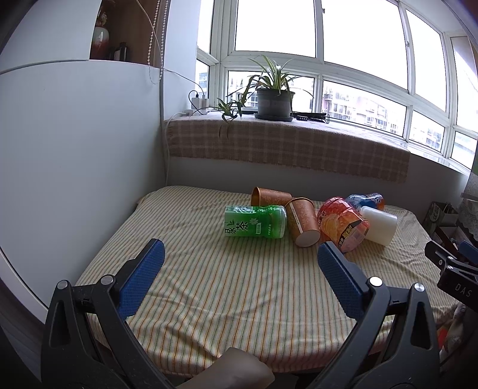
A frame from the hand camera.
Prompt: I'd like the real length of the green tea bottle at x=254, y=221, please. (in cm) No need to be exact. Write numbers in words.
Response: Twelve centimetres.

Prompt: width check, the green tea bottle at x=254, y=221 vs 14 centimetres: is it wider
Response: No.

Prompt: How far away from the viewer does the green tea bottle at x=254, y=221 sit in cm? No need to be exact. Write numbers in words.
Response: Thirty-three centimetres.

